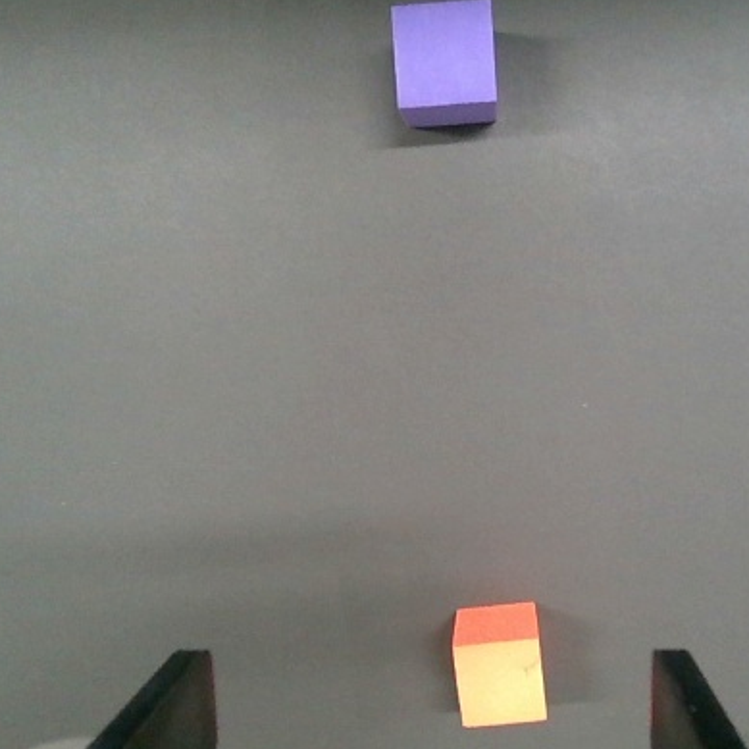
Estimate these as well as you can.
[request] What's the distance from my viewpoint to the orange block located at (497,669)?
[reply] approximately 52.4 cm
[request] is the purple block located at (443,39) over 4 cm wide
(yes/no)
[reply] yes
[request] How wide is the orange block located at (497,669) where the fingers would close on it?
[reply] approximately 6.1 cm
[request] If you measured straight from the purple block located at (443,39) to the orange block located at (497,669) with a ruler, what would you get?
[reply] approximately 41.6 cm
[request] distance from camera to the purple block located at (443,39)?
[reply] approximately 45.0 cm
